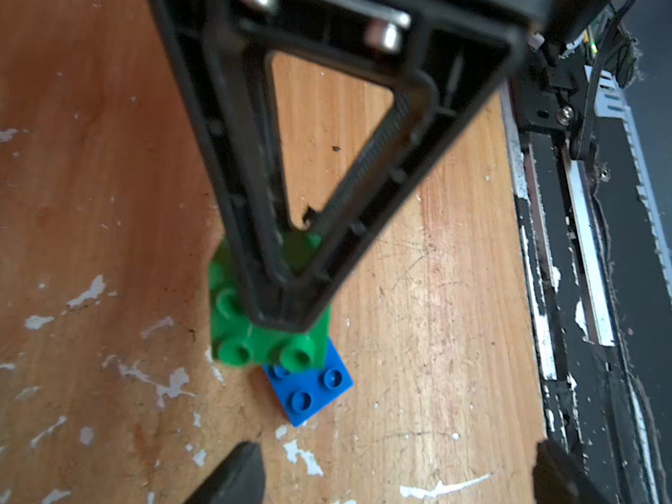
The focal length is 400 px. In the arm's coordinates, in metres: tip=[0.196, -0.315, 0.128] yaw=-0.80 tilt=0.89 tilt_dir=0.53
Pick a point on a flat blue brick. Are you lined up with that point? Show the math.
Flat blue brick: at (313, 390)
Going straight down, the gripper lands at: (332, 433)
Gap right in the image ~ -0.012 m
Gap up in the image ~ 0.018 m
Image right, in the arm's axes = (cos(yaw), sin(yaw)) = (cos(-0.80), sin(-0.80)) = (0.697, -0.717)
Image up, in the arm's axes = (-sin(yaw), cos(yaw)) = (0.717, 0.697)
Move = gap right * image right + gap up * image up = -0.012 * (0.697, -0.717) + 0.018 * (0.717, 0.697) = (0.005, 0.021) m
New position = tip + move = (0.196, -0.315) + (0.005, 0.021) = (0.201, -0.294) m
Length of the move = sqrt(0.005**2 + 0.021**2) = 0.022 m
Lined up (within 0.02 m)? 0.022 >= 0.02, so no
